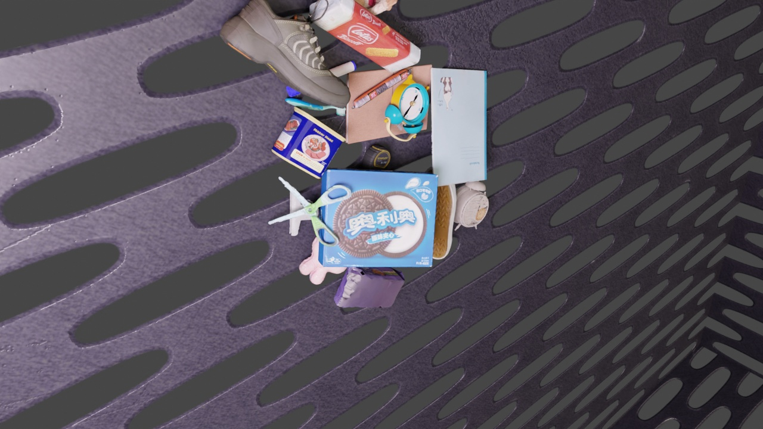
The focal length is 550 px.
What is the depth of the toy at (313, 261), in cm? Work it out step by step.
Endpoints: (313, 240), (344, 271)
Actual size ≈ 9.4 cm
Apparent size = √((344 - 313)² + (271 - 240)²) = 44 px
Distance from the camera = focal length · actual size / apparent size = 550 · 9.4 / 44 = 117.5 cm
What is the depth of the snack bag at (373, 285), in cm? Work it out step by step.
Endpoints: (338, 287), (402, 287)
Actual size ≈ 14.6 cm
Apparent size = 402 - 338 = 64 px
Distance from the camera = focal length · actual size / apparent size = 550 · 14.6 / 64 = 125.5 cm
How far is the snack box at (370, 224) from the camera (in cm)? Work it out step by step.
Endpoints: (321, 217), (435, 217)
Actual size ≈ 23.4 cm
Apparent size = 435 - 321 = 114 px
Distance from the camera = focal length · actual size / apparent size = 550 · 23.4 / 114 = 112.9 cm
